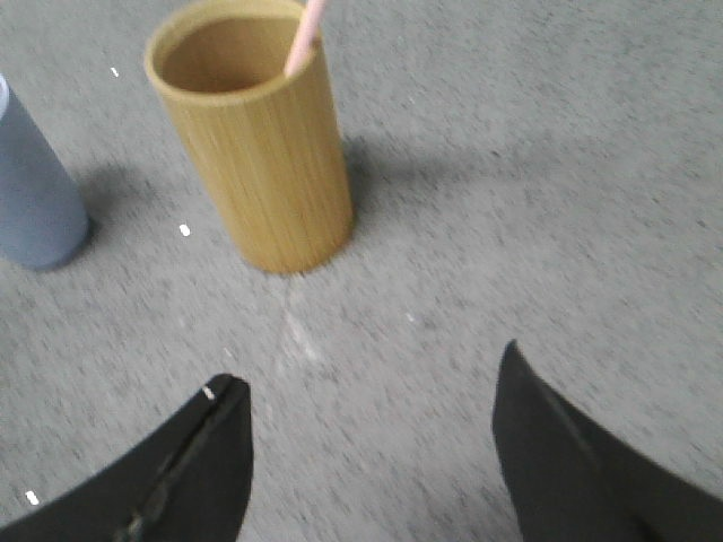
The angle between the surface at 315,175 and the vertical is 1°.
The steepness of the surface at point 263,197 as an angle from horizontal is 90°.
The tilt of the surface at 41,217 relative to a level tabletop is 82°.
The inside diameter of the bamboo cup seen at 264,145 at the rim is 7.5 centimetres.
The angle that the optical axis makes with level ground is 56°.
